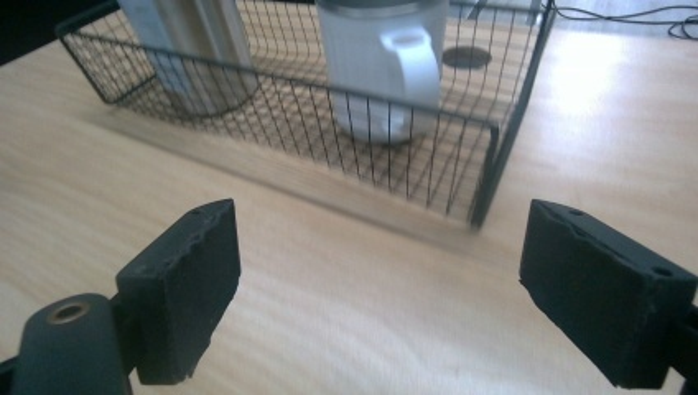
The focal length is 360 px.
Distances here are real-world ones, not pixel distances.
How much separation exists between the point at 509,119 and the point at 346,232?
16.3cm

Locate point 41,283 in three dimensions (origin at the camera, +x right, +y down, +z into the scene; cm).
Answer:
(-19.7, 5.6, 22.9)

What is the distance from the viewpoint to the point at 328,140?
29.2 cm

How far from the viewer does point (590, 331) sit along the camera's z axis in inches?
2.85

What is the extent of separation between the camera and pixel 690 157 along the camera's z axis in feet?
0.794

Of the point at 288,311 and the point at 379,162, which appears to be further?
the point at 379,162

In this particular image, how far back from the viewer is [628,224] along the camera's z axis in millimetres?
213

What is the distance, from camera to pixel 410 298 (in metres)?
0.198

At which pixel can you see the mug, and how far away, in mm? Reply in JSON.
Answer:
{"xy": [382, 66], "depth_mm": 215}

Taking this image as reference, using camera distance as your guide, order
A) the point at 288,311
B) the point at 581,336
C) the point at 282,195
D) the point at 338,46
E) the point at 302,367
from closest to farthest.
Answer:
the point at 581,336
the point at 302,367
the point at 288,311
the point at 338,46
the point at 282,195

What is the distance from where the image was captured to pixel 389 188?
251mm

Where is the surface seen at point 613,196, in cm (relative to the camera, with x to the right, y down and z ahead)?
(17.0, 0.0, 22.8)

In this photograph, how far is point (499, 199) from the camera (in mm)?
236

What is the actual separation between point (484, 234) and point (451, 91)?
6.14 inches

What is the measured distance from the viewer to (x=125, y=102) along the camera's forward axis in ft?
1.206

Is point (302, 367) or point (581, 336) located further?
point (302, 367)

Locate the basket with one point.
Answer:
(330,116)

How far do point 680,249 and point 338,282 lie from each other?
0.194 metres

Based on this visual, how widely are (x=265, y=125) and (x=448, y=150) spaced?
0.157 metres
